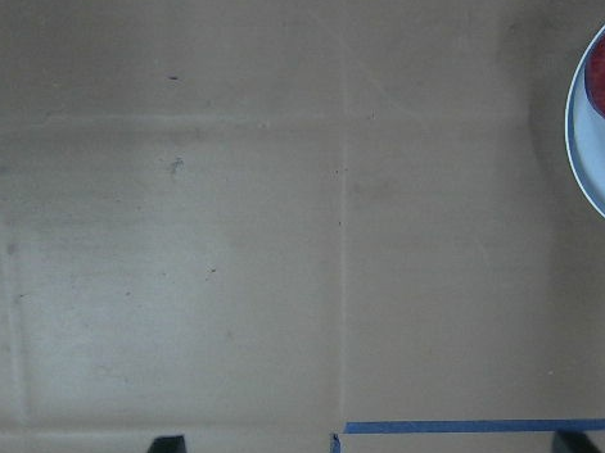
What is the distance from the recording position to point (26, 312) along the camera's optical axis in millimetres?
458

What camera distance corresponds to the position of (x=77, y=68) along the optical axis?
0.43 m

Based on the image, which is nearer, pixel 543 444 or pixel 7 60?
pixel 7 60

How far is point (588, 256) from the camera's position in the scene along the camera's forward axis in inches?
17.47

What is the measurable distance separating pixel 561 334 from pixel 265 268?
23.4 centimetres

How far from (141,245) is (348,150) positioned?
168mm

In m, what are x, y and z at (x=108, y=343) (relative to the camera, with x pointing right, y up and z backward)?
(-0.148, -0.090, -0.461)

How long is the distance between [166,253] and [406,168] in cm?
18.9

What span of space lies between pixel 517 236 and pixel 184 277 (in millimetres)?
251

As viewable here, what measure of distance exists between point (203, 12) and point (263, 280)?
7.74 inches

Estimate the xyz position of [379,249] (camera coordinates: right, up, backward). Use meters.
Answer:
(0.058, -0.017, -0.445)

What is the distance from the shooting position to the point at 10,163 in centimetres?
43.9

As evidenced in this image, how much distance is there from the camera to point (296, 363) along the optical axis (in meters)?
0.46

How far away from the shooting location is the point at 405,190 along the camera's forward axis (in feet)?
1.44

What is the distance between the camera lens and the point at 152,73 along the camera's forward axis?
1.400ft

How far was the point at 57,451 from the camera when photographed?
1.567ft

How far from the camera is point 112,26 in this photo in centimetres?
42.2

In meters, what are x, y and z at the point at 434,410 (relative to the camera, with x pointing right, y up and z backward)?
(0.104, -0.145, -0.466)

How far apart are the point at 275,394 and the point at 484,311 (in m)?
0.17

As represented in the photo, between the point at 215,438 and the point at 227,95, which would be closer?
the point at 227,95
